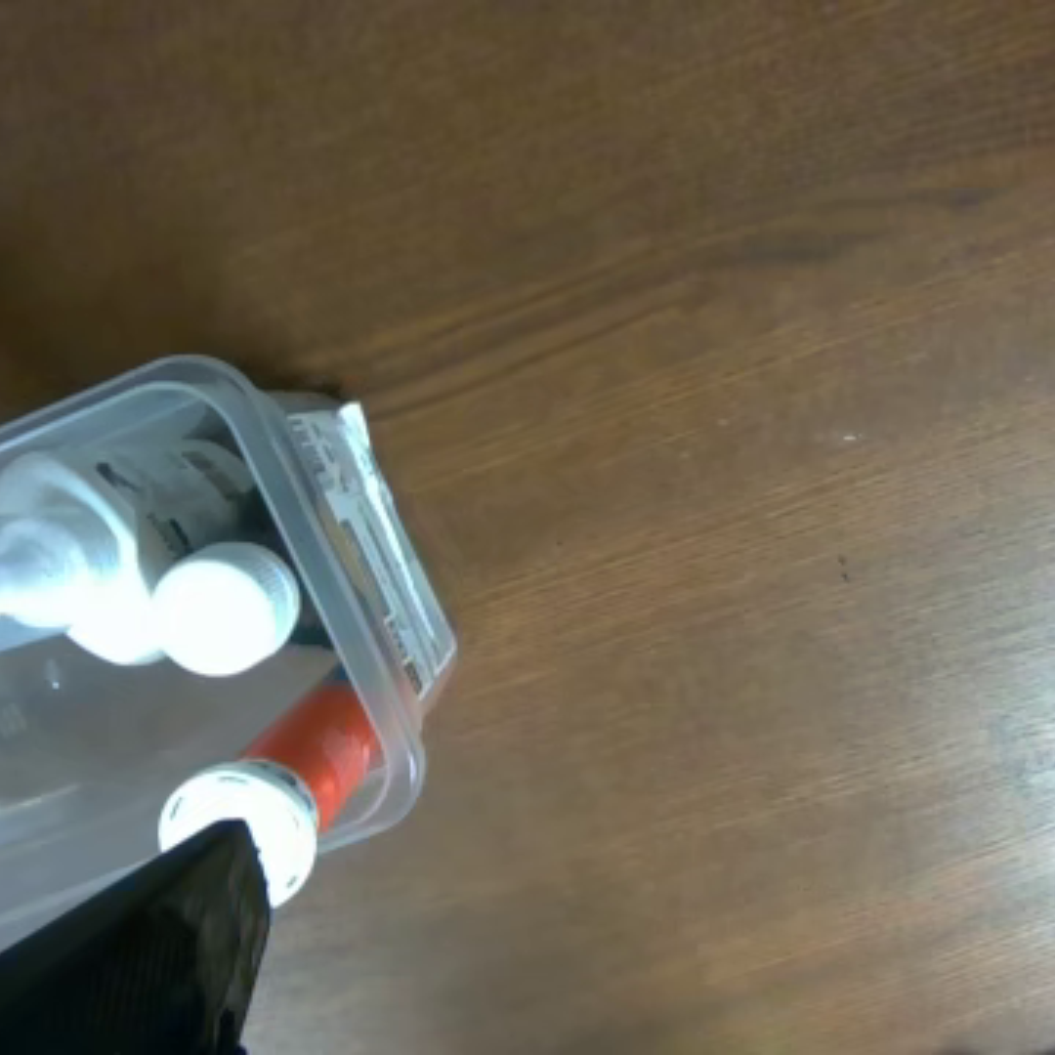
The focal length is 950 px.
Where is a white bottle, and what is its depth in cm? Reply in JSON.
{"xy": [16, 575], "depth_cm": 22.1}
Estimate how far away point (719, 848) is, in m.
0.352
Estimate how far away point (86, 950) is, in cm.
6.7
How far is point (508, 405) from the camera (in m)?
0.327
